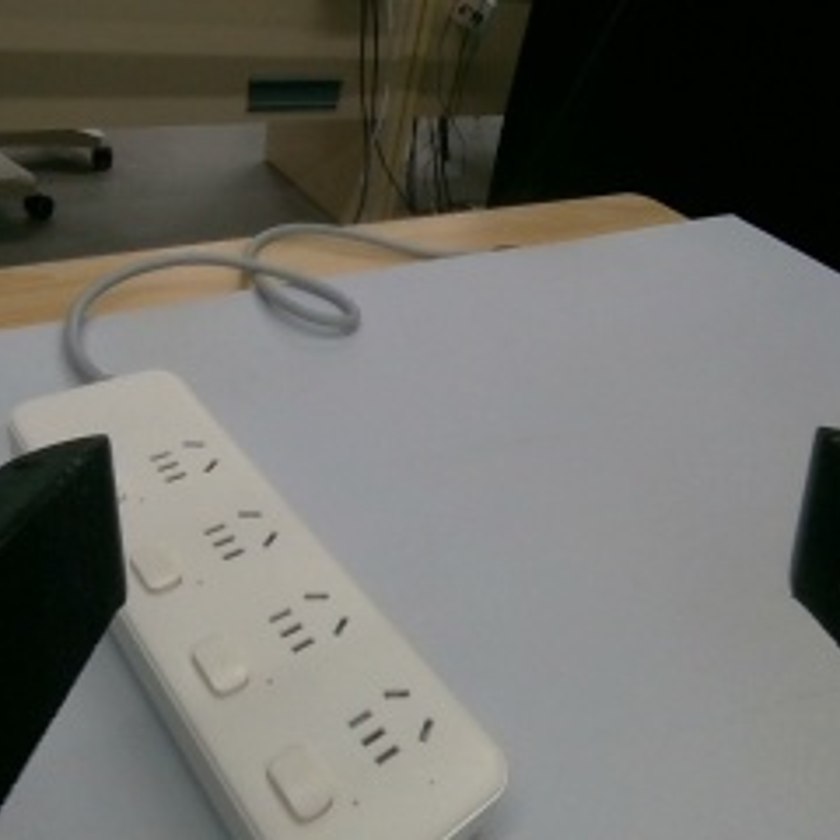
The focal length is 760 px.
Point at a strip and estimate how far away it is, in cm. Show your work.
Location: (250, 614)
Edges: (151, 697), (320, 551)
Apparent size = √((320 − 151)² + (697 − 551)²) = 223 px
Physical size ≈ 7.1 cm
Distance = focal length × physical size ÷ apparent size = 760 × 7.1 ÷ 223 = 24.2 cm
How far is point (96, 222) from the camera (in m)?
1.723
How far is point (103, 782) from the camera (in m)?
0.220
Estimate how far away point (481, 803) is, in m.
0.205
